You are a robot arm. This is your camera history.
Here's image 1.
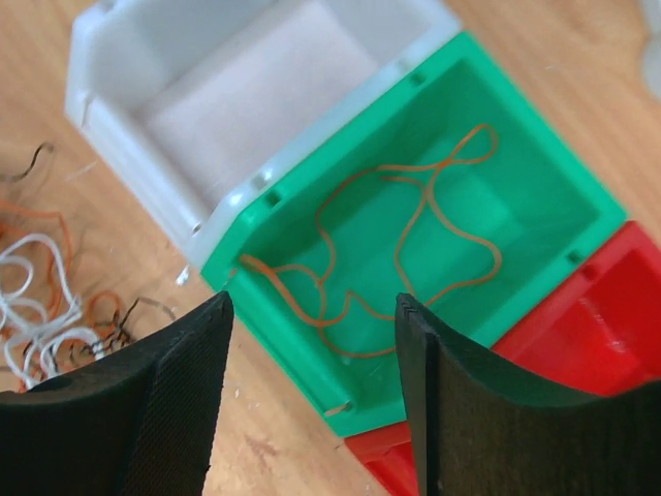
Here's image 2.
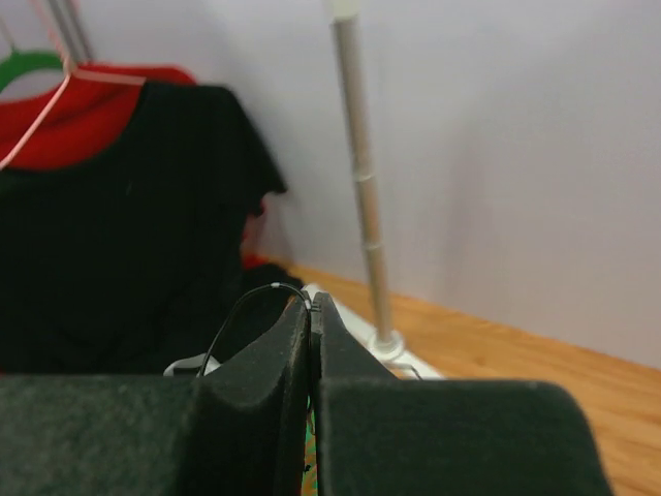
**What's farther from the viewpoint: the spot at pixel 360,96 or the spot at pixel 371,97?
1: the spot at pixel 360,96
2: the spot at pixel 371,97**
2

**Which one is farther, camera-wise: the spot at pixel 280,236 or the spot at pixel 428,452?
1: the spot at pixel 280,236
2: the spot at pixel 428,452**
1

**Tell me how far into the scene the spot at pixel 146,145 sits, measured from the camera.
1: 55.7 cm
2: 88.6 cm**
1

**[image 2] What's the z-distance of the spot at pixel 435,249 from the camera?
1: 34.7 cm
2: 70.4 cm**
2

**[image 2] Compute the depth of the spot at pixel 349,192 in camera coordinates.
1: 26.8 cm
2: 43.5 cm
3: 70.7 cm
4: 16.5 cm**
3

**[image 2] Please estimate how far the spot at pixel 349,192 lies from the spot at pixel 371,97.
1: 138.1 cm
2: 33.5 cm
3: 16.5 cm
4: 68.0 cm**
3

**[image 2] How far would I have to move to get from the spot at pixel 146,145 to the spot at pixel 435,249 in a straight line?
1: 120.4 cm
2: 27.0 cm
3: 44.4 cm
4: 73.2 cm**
3

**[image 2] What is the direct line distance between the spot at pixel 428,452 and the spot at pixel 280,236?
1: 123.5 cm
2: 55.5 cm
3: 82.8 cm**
3

